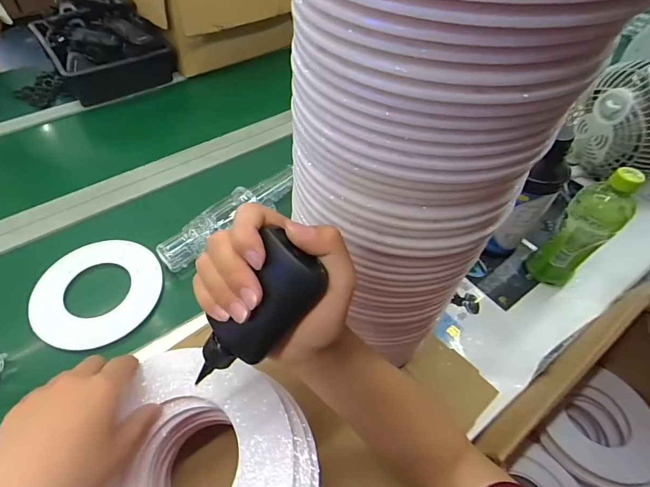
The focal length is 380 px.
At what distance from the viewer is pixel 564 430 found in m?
0.712

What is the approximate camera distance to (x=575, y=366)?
0.488 meters

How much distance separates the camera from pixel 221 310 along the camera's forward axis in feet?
0.827

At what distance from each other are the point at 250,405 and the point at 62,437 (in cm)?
15.5

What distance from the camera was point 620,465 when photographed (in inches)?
27.17

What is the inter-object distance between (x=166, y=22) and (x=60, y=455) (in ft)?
3.250

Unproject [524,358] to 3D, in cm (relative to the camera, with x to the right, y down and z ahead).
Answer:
(26.9, 15.7, 57.4)

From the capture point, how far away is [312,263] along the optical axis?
243mm

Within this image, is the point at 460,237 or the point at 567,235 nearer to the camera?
the point at 460,237

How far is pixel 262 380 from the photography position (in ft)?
1.219

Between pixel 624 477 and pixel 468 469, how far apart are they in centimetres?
47.3

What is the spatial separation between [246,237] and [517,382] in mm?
463

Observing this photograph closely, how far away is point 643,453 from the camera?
0.694m

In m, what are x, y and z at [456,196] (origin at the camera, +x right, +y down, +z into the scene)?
(0.087, -0.033, 0.273)

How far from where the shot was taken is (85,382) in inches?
11.05

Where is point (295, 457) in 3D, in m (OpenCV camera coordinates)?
(-0.029, 0.186, 0.341)

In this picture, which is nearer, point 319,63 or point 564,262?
point 319,63

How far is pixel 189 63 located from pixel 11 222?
0.603 meters

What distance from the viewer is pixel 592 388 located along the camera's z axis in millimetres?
754

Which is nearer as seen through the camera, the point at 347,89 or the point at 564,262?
the point at 347,89

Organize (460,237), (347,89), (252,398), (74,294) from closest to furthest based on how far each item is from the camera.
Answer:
1. (347,89)
2. (460,237)
3. (252,398)
4. (74,294)

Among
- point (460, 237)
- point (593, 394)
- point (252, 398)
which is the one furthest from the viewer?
point (593, 394)

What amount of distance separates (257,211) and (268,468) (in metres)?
0.228
